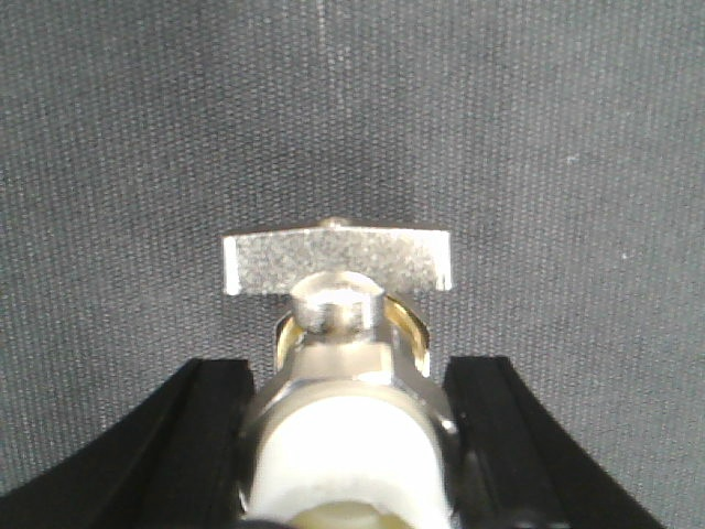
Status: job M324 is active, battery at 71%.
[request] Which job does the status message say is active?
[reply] The active job is M324.
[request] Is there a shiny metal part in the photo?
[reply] Yes, there is.
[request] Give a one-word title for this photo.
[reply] Gripped
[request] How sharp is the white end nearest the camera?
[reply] Soft and blurry
[request] Which is farther from the spot the photo was taken from, the point at <353, 110> or the valve at <338, 263>?
[reply] point at <353, 110>
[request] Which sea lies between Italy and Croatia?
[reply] The Adriatic Sea
